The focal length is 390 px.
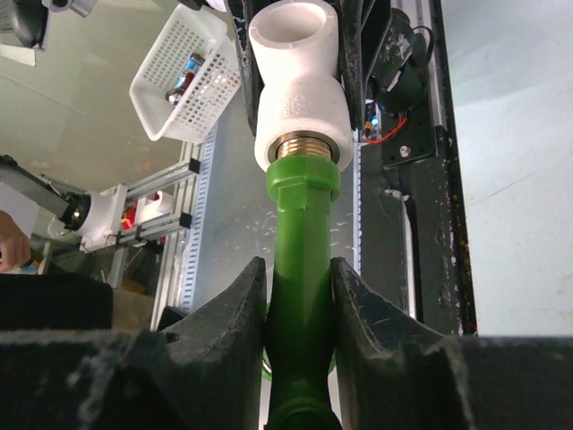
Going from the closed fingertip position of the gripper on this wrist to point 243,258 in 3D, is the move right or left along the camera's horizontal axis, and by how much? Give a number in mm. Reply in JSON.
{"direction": "left", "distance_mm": 75}

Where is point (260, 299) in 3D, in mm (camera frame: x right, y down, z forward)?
(-7, 24, 108)

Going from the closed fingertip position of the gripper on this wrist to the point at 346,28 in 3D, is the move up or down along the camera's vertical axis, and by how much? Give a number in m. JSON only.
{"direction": "up", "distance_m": 0.089}

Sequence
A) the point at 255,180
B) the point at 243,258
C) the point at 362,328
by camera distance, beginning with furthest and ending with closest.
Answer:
the point at 255,180 → the point at 243,258 → the point at 362,328

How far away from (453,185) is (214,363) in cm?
45.3

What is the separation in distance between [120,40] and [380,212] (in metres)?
1.144

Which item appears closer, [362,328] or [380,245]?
[362,328]

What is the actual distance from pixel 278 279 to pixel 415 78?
1.462 feet

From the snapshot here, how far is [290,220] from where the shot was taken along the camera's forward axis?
0.127 metres

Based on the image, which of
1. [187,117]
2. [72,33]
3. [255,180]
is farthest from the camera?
[72,33]

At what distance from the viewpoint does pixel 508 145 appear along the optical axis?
419 mm

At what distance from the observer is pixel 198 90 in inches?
29.38

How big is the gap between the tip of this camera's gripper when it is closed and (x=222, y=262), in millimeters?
546

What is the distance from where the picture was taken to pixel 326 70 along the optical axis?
0.145 meters

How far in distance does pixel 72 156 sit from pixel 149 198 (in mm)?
1047

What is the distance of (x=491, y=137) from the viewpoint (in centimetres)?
43.5

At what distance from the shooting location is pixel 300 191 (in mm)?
130

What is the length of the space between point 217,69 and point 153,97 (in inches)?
11.72

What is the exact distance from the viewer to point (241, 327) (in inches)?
3.26

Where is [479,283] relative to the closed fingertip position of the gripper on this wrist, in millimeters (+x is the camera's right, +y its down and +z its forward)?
(198, 54, 247)

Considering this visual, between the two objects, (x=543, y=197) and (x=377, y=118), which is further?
(x=377, y=118)

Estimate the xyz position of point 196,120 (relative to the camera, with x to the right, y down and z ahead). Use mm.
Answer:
(-181, -191, 786)

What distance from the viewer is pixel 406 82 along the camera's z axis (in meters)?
0.470

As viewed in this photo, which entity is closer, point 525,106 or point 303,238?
point 303,238

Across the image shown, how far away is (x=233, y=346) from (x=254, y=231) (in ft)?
1.898

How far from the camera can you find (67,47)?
1.243 metres

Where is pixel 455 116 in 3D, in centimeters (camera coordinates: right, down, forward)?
(21.2, -12.3, 47.5)
